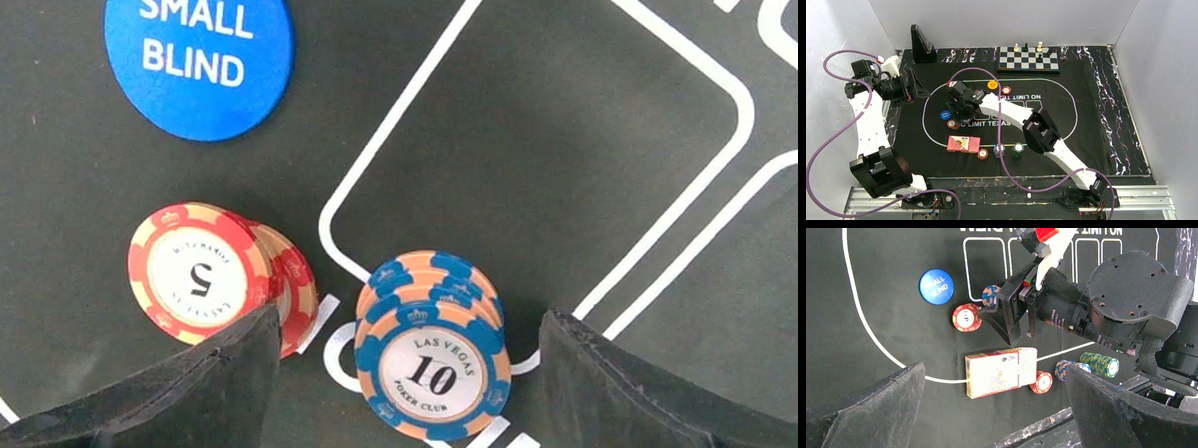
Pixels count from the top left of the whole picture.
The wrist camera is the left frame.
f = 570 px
Query: Give me the depth of the blue SMALL BLIND button at pixel <199, 34>. [centimeters] No need to be exact.
Result: 14
Query: hand lined up w/ the blue SMALL BLIND button at pixel <199, 34> to within 4.9 cm? Return a boolean.
Result: False
